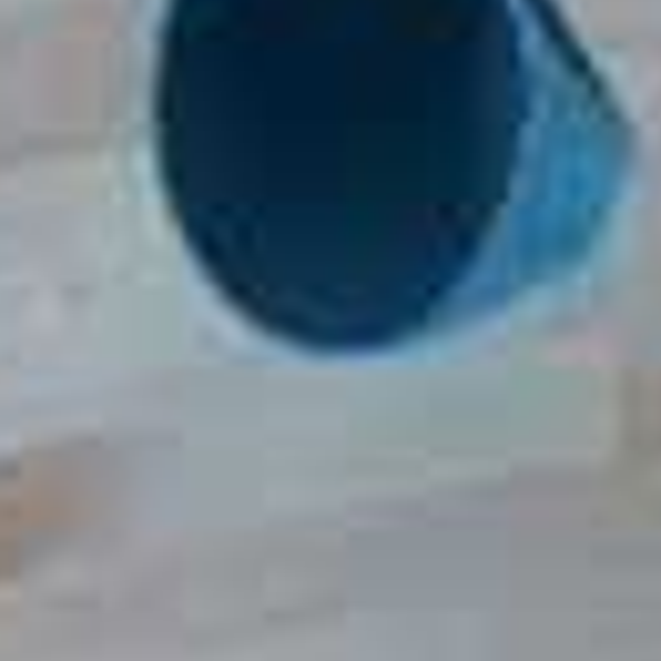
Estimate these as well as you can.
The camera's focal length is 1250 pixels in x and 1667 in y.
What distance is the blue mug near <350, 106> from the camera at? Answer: Approximately 337 mm.
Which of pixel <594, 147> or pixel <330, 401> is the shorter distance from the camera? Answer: The closer one is pixel <594, 147>.
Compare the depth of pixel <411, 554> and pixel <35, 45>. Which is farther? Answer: The farther one is pixel <411, 554>.
